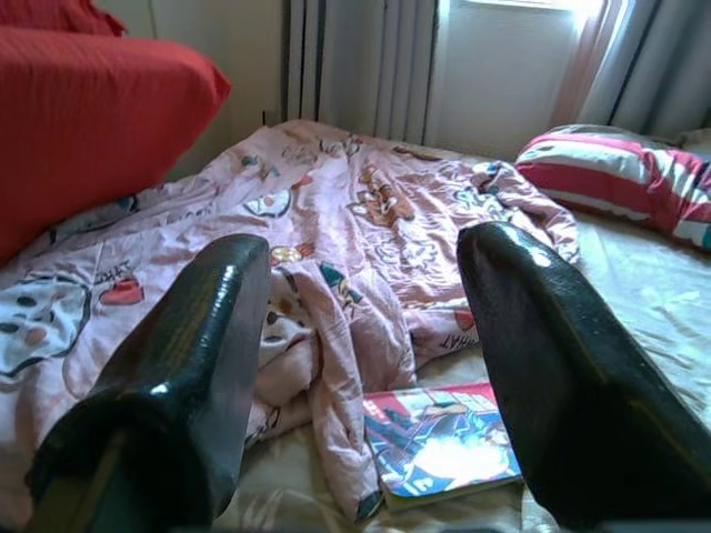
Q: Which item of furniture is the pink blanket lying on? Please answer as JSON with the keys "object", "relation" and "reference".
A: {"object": "pink blanket", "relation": "on", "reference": "bed"}
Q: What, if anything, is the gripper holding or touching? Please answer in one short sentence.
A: The gripper is not holding anything.
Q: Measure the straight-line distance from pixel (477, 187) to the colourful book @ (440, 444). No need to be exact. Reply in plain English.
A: Roughly 91 centimeters in a straight line.
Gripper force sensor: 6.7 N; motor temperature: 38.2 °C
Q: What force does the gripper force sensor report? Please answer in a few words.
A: 6.7 N
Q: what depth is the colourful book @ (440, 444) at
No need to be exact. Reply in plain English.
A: The camera is 55 centimeters from the colourful book @ (440, 444).
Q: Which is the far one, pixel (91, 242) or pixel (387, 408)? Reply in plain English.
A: Pixel (91, 242) is further away.
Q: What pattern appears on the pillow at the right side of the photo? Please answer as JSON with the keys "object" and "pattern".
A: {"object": "pillow", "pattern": "stripes"}
